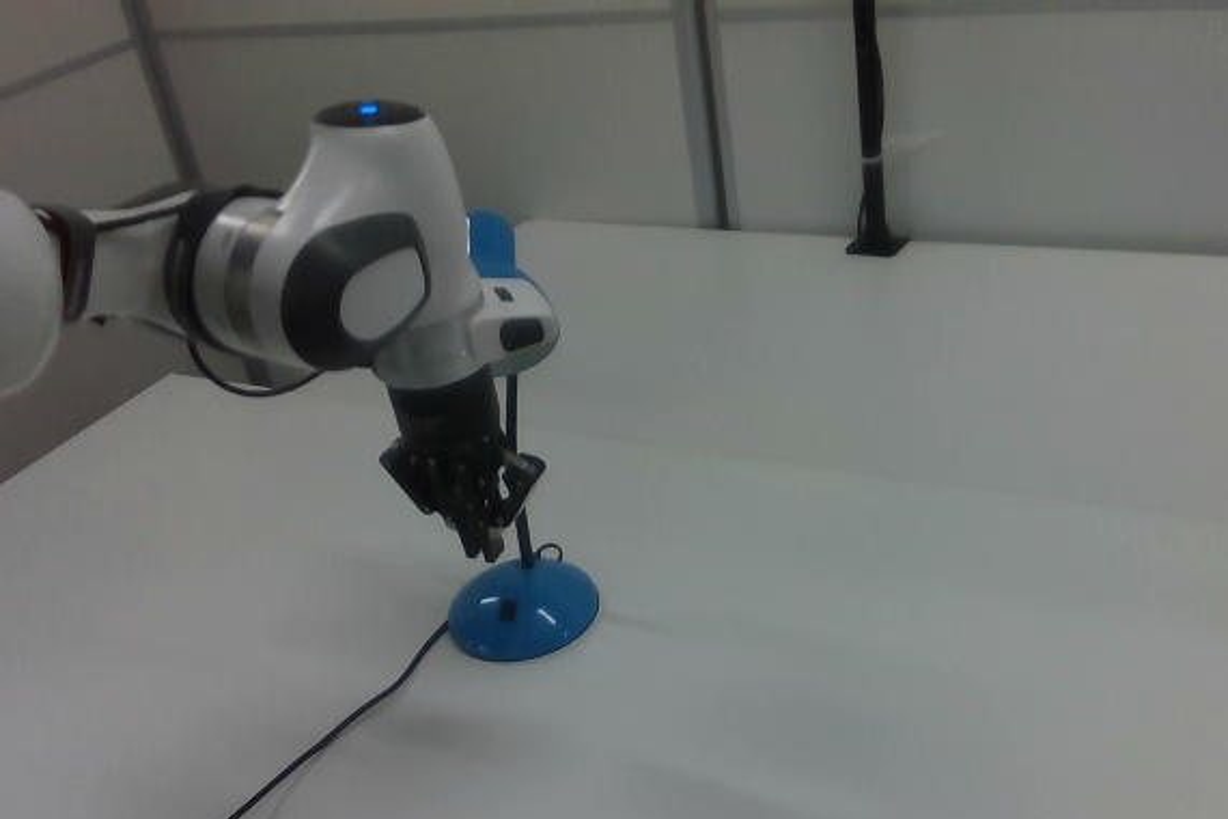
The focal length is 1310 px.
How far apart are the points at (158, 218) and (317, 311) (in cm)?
12.8
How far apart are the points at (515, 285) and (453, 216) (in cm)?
9.8
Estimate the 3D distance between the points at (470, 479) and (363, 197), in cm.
24.5
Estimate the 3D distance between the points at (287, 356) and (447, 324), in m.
0.119
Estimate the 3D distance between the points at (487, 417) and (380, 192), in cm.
19.5
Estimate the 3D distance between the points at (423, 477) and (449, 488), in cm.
3.2
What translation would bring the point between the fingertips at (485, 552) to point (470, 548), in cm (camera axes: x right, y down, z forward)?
-1.1, -0.4, -0.8
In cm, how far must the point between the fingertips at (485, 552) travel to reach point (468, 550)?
1.6
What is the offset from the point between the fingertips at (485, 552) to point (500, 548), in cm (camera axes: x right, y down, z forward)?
1.5, -0.4, -2.0
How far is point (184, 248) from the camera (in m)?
0.789
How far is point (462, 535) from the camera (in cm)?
101.8
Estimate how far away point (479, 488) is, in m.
0.974
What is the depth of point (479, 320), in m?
0.883
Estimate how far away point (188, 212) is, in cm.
80.0
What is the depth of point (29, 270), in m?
0.595
